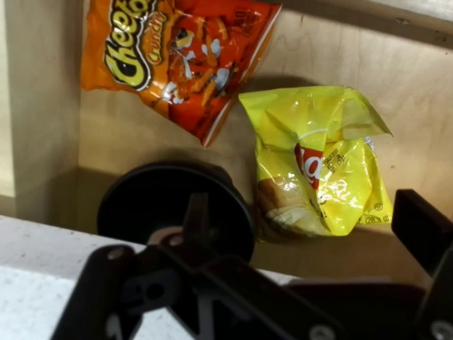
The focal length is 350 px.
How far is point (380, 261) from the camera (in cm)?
33.6
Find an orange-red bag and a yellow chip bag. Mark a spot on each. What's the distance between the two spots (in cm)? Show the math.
Orange-red bag: at (173, 50), depth ≈ 23.4 cm
Yellow chip bag: at (315, 122), depth ≈ 24.9 cm
Difference across the image ≈ 11.0 cm
Depth difference = 24.9 − 23.4 = 1.5 cm
Distance = √(difference across the image² + depth difference²) = √(11.0² + 1.5²) = 11.1 cm
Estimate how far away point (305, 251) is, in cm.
33.4
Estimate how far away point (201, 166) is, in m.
0.244
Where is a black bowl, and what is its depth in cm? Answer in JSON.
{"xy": [146, 199], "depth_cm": 25.4}
